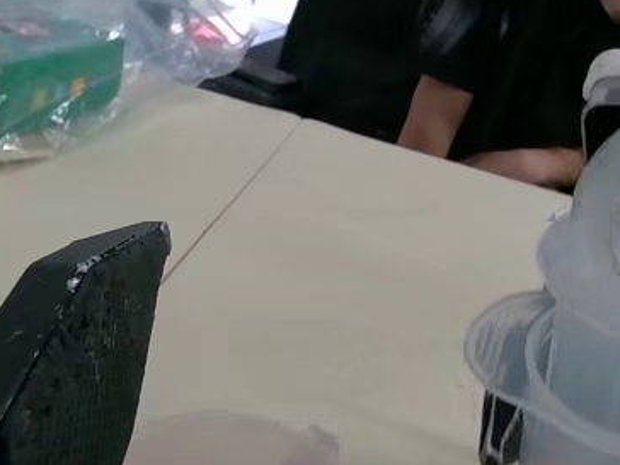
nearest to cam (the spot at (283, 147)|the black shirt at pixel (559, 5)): the spot at (283, 147)
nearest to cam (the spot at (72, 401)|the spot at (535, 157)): the spot at (72, 401)
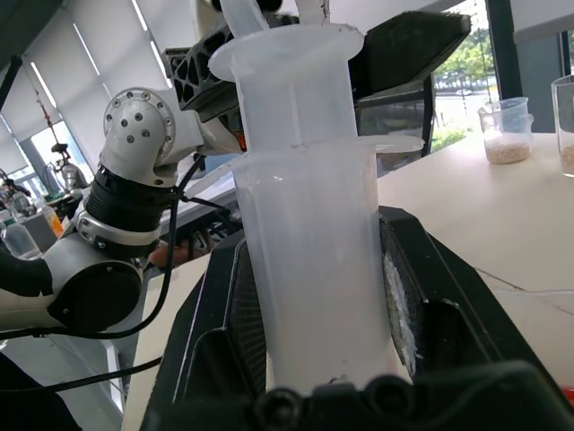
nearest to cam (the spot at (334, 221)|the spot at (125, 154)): the spot at (334, 221)
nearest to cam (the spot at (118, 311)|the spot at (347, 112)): the spot at (347, 112)
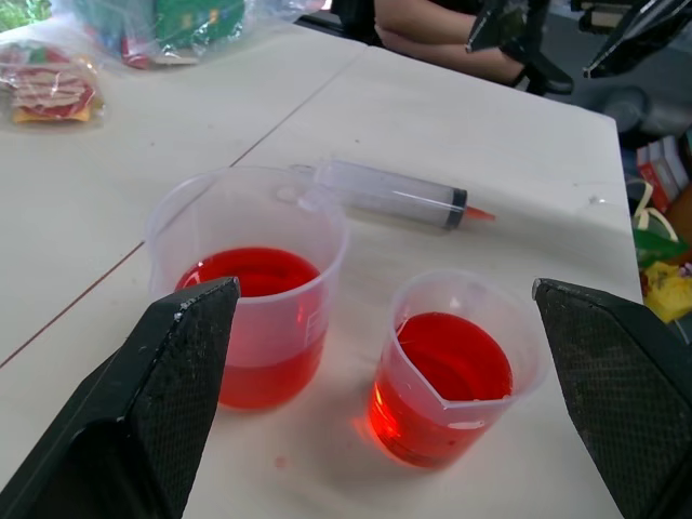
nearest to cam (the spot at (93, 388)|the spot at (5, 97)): the spot at (93, 388)
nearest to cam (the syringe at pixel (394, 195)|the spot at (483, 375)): the spot at (483, 375)
